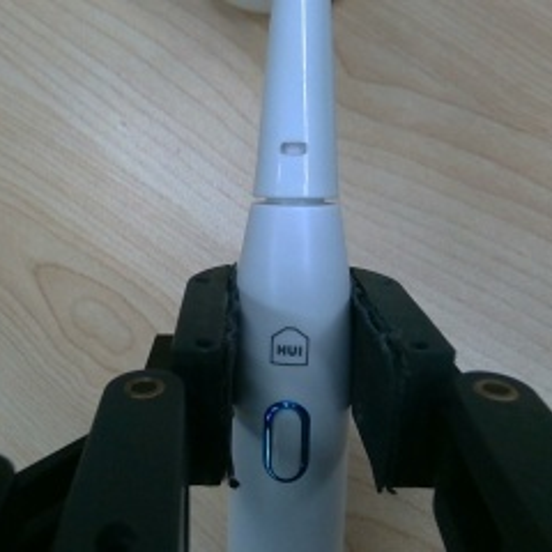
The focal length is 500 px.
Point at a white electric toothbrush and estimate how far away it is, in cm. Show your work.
Location: (290, 272)
Opposite edges: (239, 275), (349, 276)
Span in pixels = sqrt((349 - 239)^2 + (276 - 275)^2) = 110 px
Real span ≈ 2.0 cm
Depth = focal length * real span / span in pixels = 500 * 2.0 / 110 = 9.1 cm
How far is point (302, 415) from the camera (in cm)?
8.9
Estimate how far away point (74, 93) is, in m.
0.18
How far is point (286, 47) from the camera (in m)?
0.09
